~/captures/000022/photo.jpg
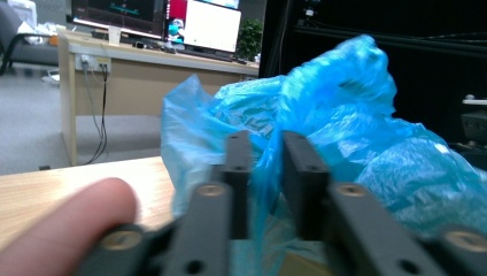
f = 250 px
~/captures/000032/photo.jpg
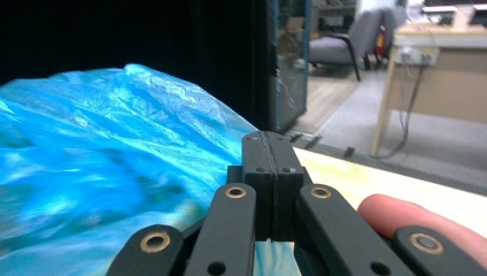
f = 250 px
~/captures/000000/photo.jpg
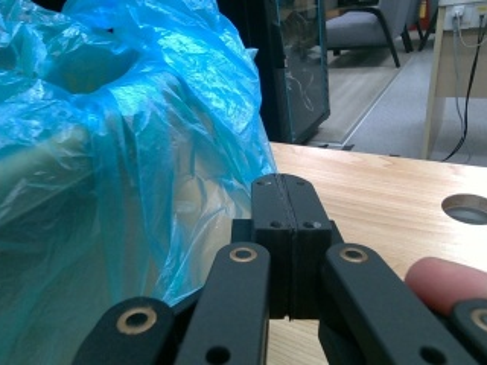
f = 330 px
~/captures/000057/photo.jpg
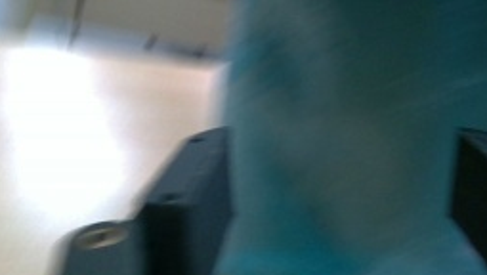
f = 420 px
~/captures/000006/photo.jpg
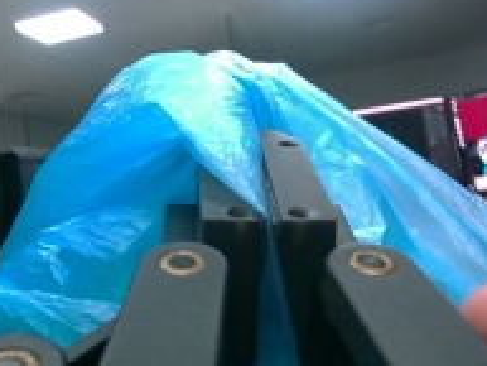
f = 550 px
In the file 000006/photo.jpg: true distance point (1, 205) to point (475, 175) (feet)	5.1
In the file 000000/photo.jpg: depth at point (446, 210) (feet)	1.1
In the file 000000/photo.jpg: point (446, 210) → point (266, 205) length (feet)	1.0
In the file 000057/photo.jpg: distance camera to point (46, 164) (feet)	1.0
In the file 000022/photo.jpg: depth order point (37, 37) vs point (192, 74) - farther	point (37, 37)
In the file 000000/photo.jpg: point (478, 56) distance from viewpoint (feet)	4.0
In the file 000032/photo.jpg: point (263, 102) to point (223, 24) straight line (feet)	1.6
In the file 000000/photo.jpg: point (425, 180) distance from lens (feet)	1.2
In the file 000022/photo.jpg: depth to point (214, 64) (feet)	5.9
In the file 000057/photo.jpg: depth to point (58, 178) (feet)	0.9
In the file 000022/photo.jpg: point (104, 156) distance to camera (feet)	5.6
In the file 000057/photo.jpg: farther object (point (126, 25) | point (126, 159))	point (126, 25)
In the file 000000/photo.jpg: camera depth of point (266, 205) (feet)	0.3
